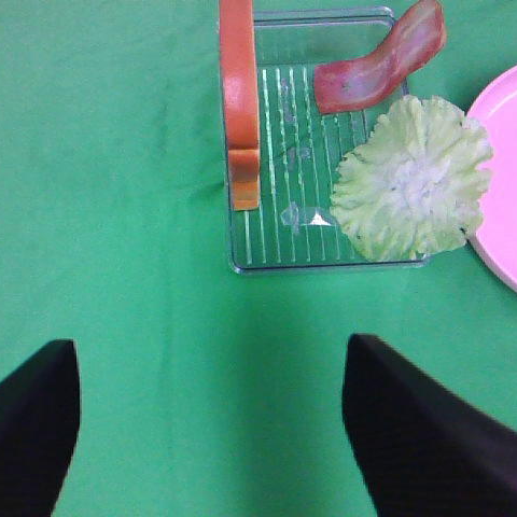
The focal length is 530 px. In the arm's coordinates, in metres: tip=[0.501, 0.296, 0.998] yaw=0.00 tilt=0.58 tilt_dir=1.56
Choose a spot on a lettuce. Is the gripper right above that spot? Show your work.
Lettuce: pixel (410, 178)
Where the gripper would land: (197, 359)
Gap right in the image ≈ 0.142 m
Gap up in the image ≈ 0.123 m
Image right, in the arm's axes = (cos(yaw), sin(yaw)) = (cos(0.00), sin(0.00)) = (1.000, 0.000)
Image up, in the arm's axes = (-sin(yaw), cos(yaw)) = (0.000, 1.000)
Move = gap right × image right + gap up × image up = 0.142 × (1.000, 0.000) + 0.123 × (0.000, 1.000) = (0.142, 0.123) m
New position = tip + move = (0.501, 0.296) + (0.142, 0.123) = (0.643, 0.419) m
Distance to move = √(0.142² + 0.123²) = 0.188 m
Lined up (within 0.02 m)? 0.188 ≥ 0.02, so no
